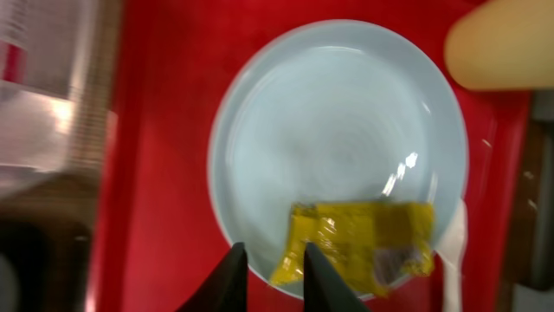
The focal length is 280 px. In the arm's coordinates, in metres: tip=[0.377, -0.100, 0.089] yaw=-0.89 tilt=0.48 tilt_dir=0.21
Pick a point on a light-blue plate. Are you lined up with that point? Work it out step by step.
Light-blue plate: at (329, 113)
Going straight down, the gripper lands at: (244, 203)
Error right in the picture: about 0.060 m
Error up in the picture: about 0.061 m
Picture right, in the arm's axes = (cos(yaw), sin(yaw)) = (cos(-0.89), sin(-0.89)) = (0.629, -0.777)
Picture up, in the arm's axes = (-sin(yaw), cos(yaw)) = (0.777, 0.629)
Move = error right * picture right + error up * picture up = 0.060 * (0.629, -0.777) + 0.061 * (0.777, 0.629) = (0.085, -0.008) m
New position = tip + move = (0.377, -0.100) + (0.085, -0.008) = (0.462, -0.108) m
Distance to move = sqrt(0.085^2 + (-0.008)^2) = 0.085 m
Lined up (within 0.02 m)? 0.085 >= 0.02, so no
